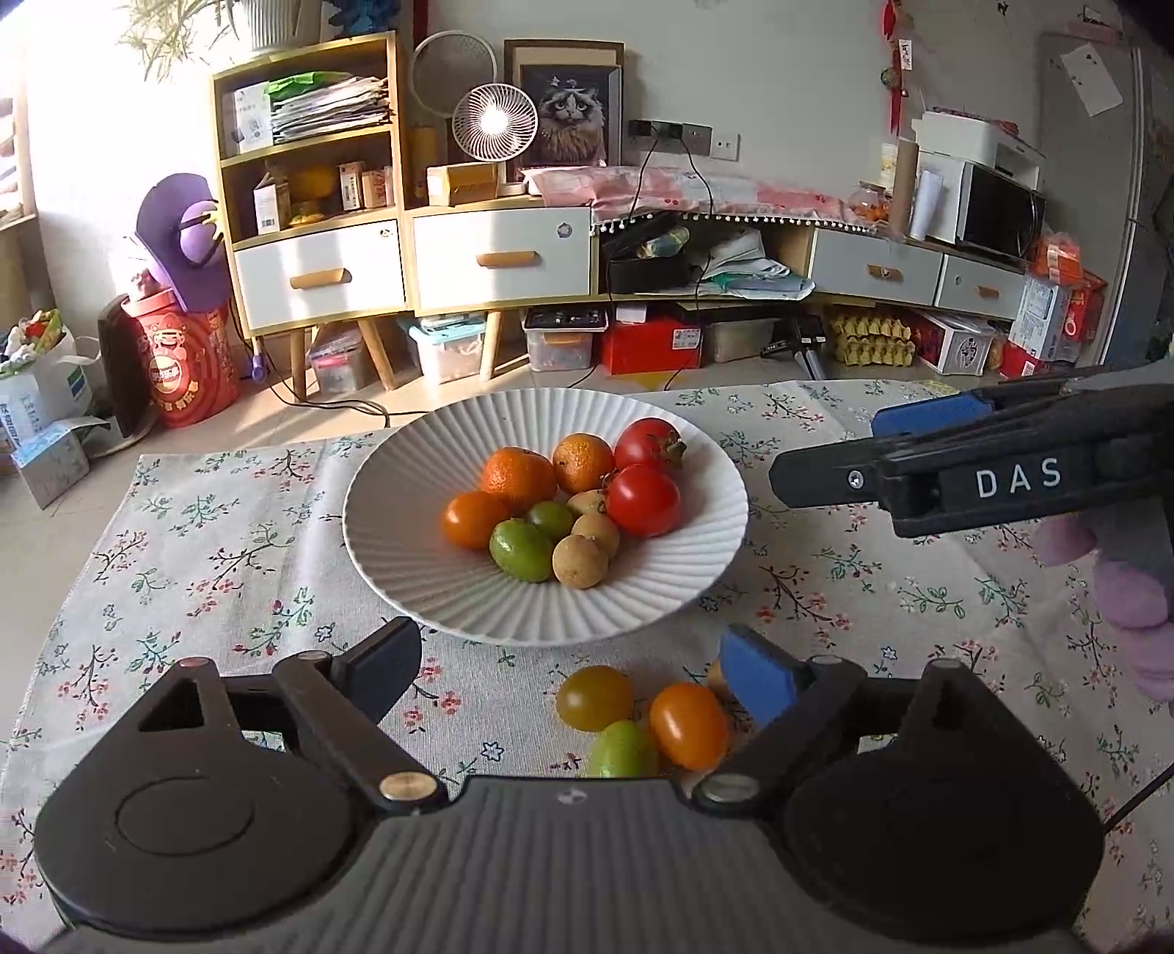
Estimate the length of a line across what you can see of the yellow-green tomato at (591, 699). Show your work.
True size: about 3.2 cm
Edge pixels: (555, 699), (635, 699)
Apparent size = 635 - 555 = 80 px
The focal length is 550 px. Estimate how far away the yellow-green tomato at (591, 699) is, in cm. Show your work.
Distance from the camera = focal length * true size / apparent size = 550 * 3.2 / 80 = 22.0 cm
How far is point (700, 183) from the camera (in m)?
1.032
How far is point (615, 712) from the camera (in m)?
0.206
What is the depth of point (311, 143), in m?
0.795
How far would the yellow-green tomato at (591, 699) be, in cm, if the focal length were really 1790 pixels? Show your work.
Distance from the camera = focal length * true size / apparent size = 1790 * 3.2 / 80 = 71.6 cm
